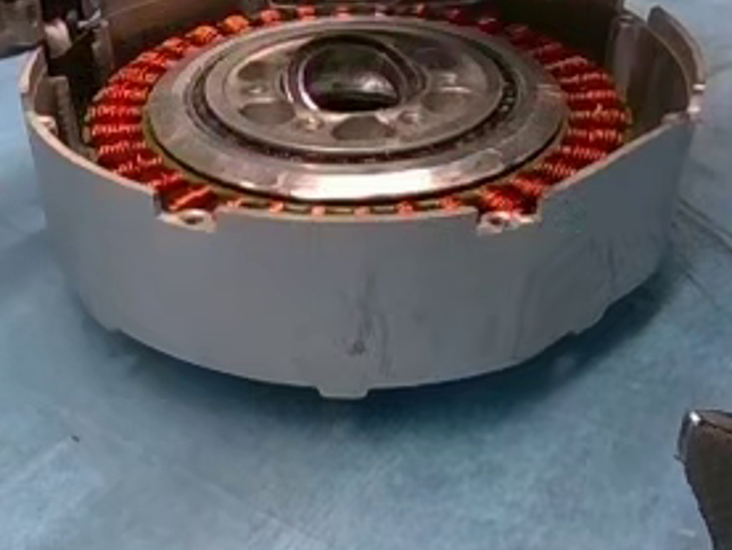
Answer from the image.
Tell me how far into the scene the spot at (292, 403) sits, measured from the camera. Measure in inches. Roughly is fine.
Roughly 5 inches.
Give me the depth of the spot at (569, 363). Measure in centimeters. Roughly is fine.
Depth: 15 centimeters.
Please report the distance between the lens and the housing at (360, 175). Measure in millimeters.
Looks like 128 millimeters.
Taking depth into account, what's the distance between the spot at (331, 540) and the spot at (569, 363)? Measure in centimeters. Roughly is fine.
Approximately 5 centimeters.
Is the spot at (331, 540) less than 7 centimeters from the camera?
Nope.
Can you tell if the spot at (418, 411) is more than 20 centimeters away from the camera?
Nope.
